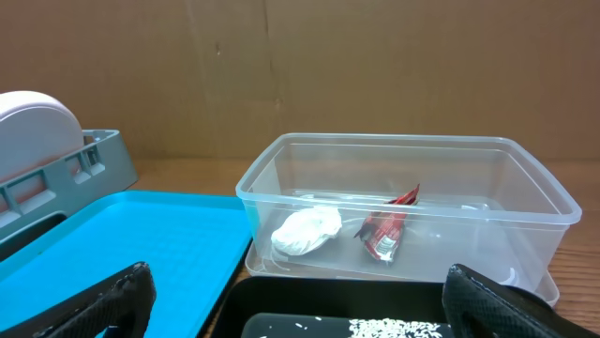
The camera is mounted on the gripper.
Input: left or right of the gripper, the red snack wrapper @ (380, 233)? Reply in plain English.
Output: Confirmed: right.
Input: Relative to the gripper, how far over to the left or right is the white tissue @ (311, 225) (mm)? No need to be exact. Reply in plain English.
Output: Close to 15 millimeters to the right.
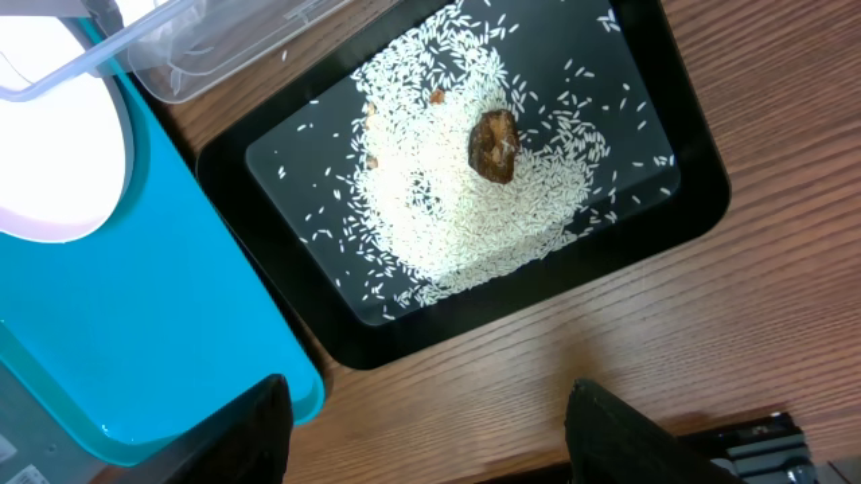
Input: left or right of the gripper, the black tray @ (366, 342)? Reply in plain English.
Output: Confirmed: left.
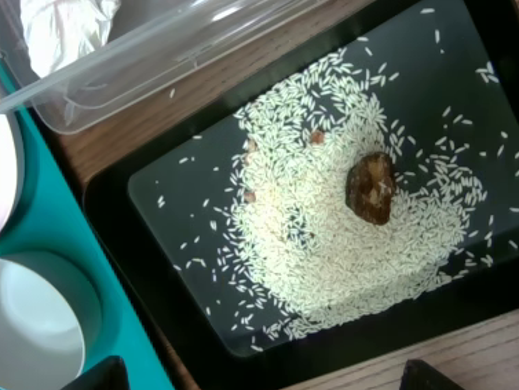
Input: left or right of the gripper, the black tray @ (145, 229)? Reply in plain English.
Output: Confirmed: left.
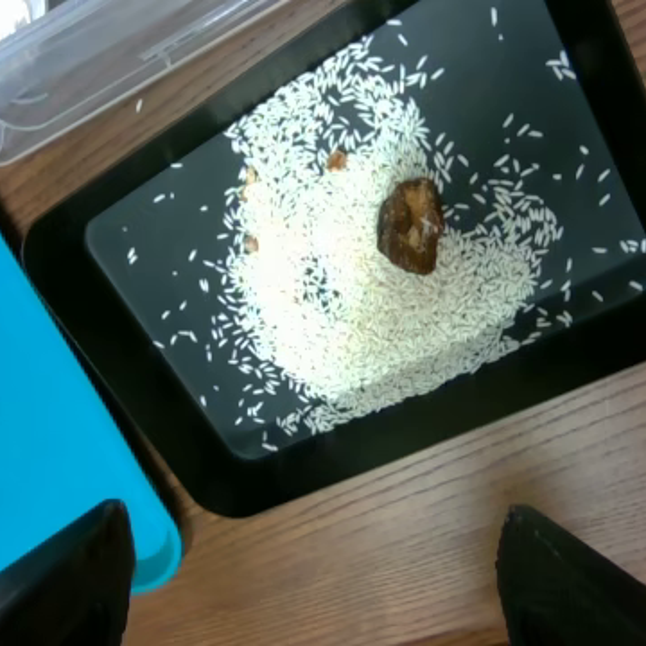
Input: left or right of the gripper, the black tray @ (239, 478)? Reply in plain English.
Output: Confirmed: left.
